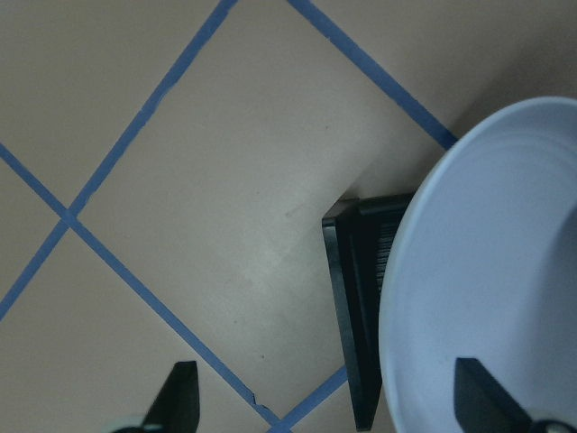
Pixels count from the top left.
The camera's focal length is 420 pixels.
Up or down, and how much, to bring the fingers in line with the plate at column 480, row 284 in the wrist camera picture? Use centimeters. Tell me briefly. -> Looks like 1.6 cm up.
Relative to the hand, does the plate at column 480, row 284 fall on the left or right? Tell me briefly. -> Right, no doubt.
